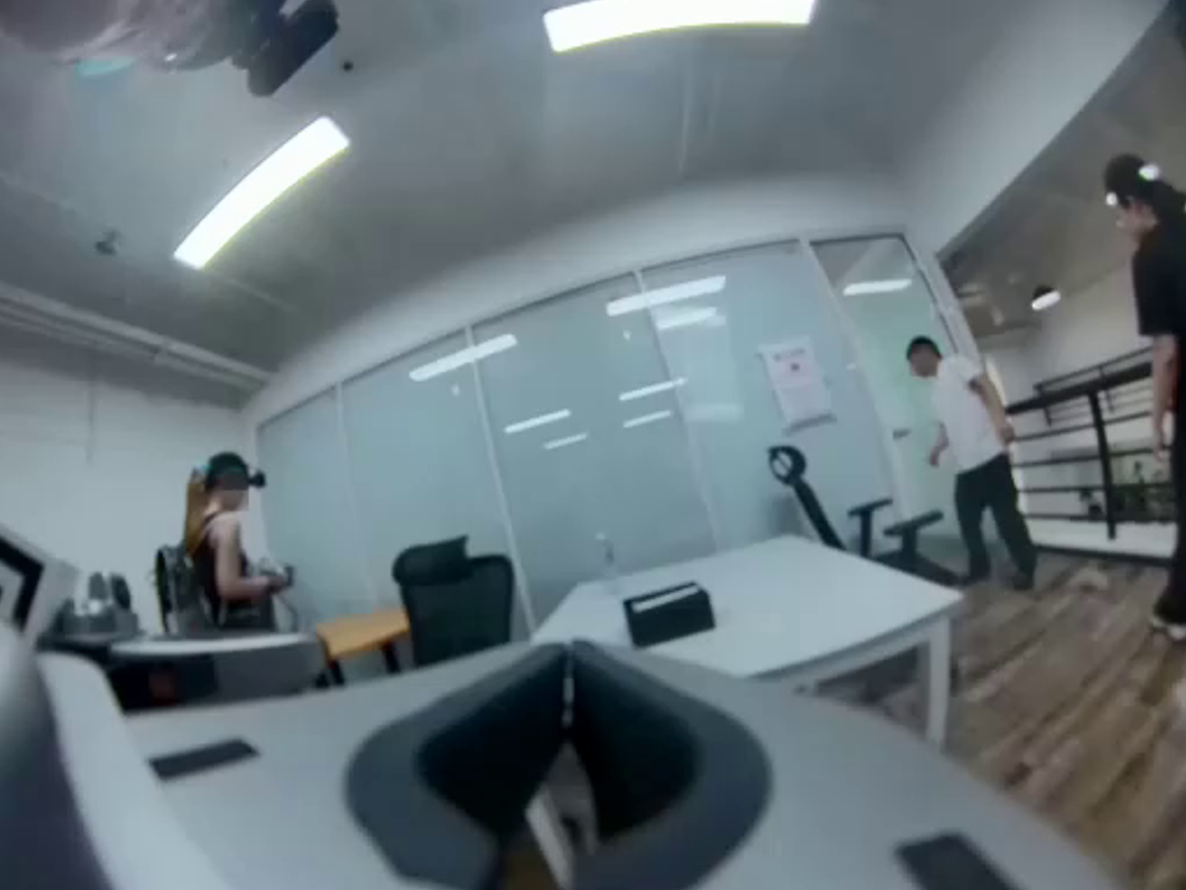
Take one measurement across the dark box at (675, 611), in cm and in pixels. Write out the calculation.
Actual size ≈ 20.4 cm
Edge pixels: (625, 625), (711, 602)
Size in pixels = √((711 - 625)² + (625 - 602)²) = 89 px
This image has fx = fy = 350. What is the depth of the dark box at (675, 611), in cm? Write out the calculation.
Distance = focal length · actual size / size in pixels = 350 · 20.4 / 89 = 80.2 cm
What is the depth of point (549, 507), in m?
1.913
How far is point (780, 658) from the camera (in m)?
0.519
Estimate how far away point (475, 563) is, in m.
1.247
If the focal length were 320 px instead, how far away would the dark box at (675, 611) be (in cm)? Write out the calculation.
Distance = focal length · actual size / size in pixels = 320 · 20.4 / 89 = 73.3 cm
